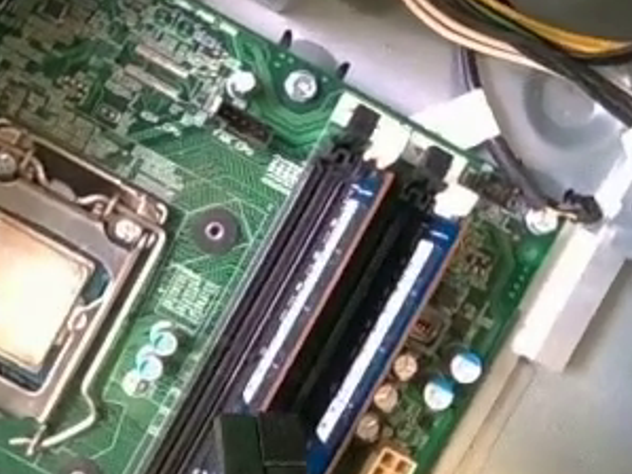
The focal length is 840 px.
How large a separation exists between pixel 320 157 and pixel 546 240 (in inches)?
2.60

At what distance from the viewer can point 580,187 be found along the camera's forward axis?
0.241m

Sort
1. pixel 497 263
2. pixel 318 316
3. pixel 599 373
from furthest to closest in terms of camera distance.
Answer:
1. pixel 599 373
2. pixel 497 263
3. pixel 318 316

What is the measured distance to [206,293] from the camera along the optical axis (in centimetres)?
21.8

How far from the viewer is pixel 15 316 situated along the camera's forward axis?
0.674 feet

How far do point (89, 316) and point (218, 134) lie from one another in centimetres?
5.7

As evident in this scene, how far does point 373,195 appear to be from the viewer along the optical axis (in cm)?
20.4

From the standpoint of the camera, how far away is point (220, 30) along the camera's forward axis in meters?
0.211

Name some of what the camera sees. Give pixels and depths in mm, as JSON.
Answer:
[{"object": "square silver processor", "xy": [17, 286], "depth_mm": 205}]

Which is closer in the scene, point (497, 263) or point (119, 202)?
point (119, 202)

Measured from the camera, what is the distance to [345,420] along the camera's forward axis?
202 millimetres

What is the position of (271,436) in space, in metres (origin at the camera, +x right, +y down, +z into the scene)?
(-0.008, 0.034, 0.146)

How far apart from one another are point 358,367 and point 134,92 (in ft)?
0.289

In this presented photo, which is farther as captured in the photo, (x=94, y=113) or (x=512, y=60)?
(x=512, y=60)

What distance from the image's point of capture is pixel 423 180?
20.8 cm

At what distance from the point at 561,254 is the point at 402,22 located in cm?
7.7

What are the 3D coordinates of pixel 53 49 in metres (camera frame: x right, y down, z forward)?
(-0.067, -0.048, 0.205)

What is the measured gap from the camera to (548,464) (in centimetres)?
25.8
